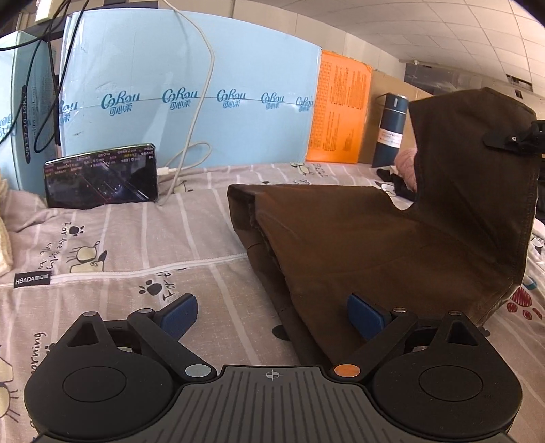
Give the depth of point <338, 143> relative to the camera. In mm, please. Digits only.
605
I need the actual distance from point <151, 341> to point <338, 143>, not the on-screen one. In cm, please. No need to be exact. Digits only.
63
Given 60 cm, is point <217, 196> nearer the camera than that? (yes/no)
yes
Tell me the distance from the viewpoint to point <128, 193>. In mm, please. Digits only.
271
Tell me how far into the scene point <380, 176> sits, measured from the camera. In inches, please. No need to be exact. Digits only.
22
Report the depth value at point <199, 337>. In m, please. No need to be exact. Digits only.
0.14
